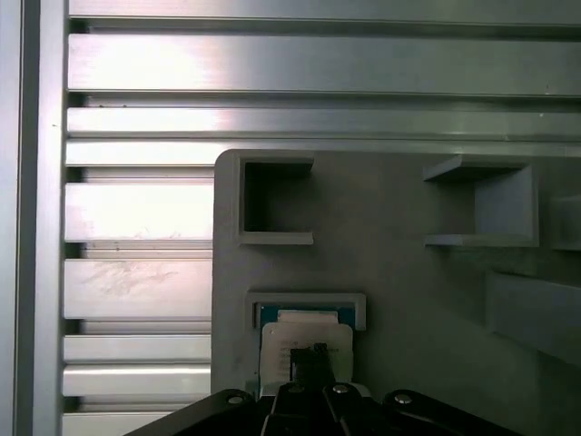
Say which is more distant from the camera: the spot at (122, 322) or the spot at (298, 351).
That would be the spot at (122, 322).
Which one's nearer, the spot at (403, 165) or the cpu @ (304, 339)?
Looks like the cpu @ (304, 339).
What is the depth value of the spot at (93, 396)? Round it.
Roughly 19 centimetres.
what depth is the walled pocket @ (309, 308) at
Round it.
About 17 centimetres from the camera.
Tell me how far into the scene the spot at (103, 202) sits, measured from the camera. Round it.
19 centimetres, roughly.
Could you estimate how far the spot at (104, 136) is from the camera? Round it.
About 19 centimetres from the camera.
